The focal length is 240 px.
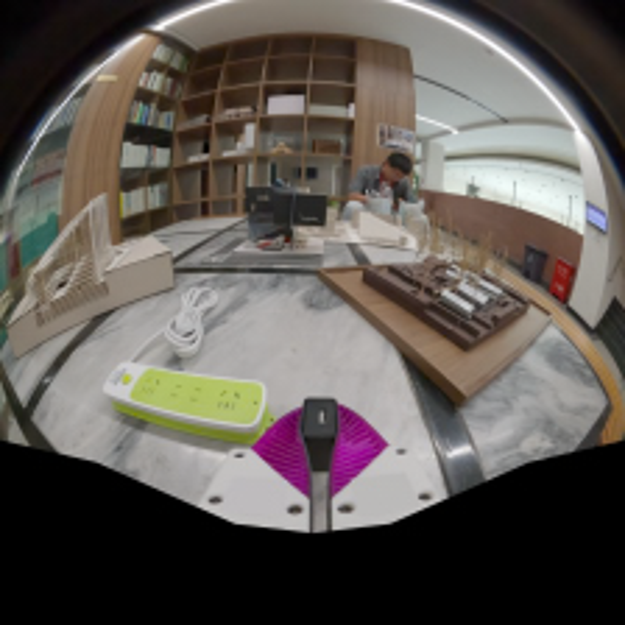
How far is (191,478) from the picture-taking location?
0.153 meters

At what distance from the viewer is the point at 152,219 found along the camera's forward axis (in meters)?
2.325

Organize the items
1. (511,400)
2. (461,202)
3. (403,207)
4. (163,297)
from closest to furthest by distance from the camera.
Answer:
1. (511,400)
2. (163,297)
3. (403,207)
4. (461,202)

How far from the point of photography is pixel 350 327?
0.387m

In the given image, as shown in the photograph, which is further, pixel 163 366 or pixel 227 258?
pixel 227 258

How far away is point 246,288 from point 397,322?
12.14 inches

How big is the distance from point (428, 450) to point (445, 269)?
0.508m

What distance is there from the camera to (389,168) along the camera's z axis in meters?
1.675

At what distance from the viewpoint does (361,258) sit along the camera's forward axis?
0.750m

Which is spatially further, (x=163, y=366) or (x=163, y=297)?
(x=163, y=297)

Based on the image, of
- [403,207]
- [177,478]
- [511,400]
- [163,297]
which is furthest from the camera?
[403,207]

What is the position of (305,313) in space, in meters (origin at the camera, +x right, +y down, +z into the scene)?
(-0.013, 0.003, 0.422)

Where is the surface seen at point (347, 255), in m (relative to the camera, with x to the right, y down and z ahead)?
(0.110, -0.181, 0.762)

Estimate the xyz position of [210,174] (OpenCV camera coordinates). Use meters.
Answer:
(-1.222, -1.641, 2.390)

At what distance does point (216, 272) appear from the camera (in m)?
0.586

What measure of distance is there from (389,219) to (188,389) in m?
1.424

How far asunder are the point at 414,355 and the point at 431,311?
13.3cm

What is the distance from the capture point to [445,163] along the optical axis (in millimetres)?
5935

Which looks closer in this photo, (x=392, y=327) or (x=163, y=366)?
(x=163, y=366)

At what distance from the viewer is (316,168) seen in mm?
6413

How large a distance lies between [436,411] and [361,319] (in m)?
0.211

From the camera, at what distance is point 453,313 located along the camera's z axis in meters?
0.373

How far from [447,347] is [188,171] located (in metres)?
3.557
